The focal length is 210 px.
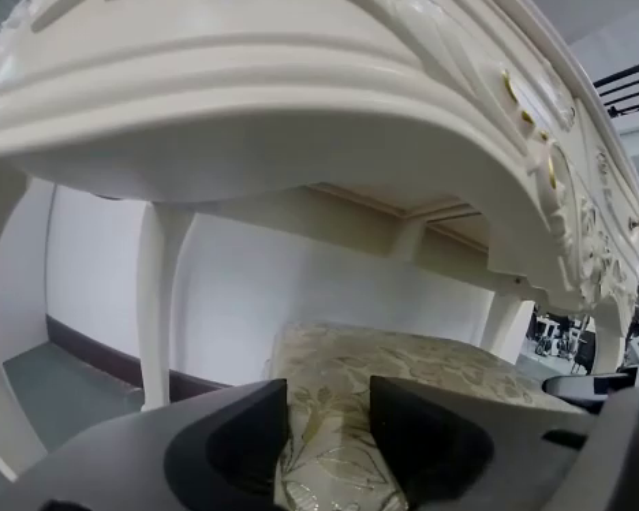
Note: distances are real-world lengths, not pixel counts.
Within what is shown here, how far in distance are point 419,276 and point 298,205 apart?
1.235 feet

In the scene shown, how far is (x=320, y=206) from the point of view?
1.441 feet

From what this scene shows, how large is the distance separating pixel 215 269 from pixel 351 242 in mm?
332

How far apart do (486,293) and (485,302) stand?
0.113ft

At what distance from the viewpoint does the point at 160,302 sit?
0.36 metres

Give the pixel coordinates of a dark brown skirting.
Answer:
[92, 343]

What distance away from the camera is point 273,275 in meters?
0.49

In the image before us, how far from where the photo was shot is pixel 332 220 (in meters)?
0.44

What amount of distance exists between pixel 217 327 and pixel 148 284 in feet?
0.68

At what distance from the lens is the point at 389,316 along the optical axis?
1.752ft

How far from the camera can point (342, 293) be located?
0.51 metres

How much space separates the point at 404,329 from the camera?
0.54 metres

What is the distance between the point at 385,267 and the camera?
523 millimetres

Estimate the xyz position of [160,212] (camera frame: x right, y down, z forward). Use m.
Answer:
(-0.295, -0.086, 0.334)

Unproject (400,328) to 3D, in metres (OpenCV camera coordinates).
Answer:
(0.234, 0.208, 0.542)
